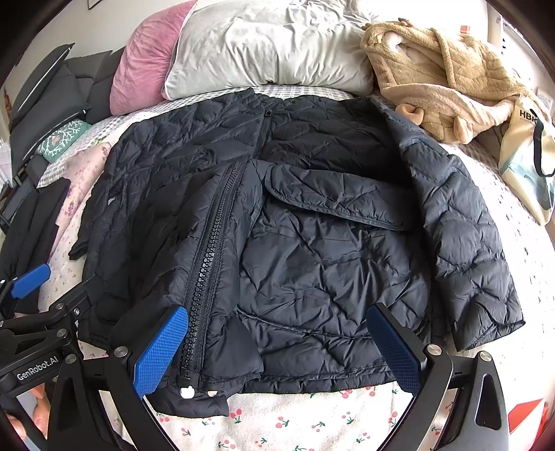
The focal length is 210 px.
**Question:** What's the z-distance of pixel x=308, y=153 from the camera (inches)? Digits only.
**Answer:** 12.4

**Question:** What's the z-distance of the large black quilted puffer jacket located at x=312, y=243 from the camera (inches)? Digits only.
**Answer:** 8.5

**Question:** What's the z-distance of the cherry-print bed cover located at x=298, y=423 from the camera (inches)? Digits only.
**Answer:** 5.8

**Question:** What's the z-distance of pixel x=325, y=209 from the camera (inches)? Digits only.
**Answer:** 8.8

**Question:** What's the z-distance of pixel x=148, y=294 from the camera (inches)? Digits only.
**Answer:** 4.5

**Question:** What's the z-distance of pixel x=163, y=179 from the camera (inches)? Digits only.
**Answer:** 11.9

